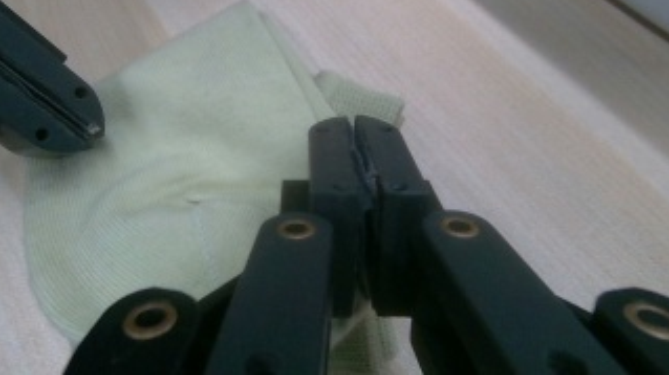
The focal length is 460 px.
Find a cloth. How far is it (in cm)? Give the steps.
Location: (149, 208)
Opposite edges: (39, 303), (295, 55)
Size in pixels = sqrt((295 - 39)**2 + (303 - 55)**2) = 356 px
Actual size ~ 9.3 cm
Distance from the camera = focal length * actual size / size in pixels = 460 * 9.3 / 356 = 12.0 cm
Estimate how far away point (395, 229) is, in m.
0.073
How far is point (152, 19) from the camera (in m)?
0.160
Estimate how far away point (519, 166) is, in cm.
12.8
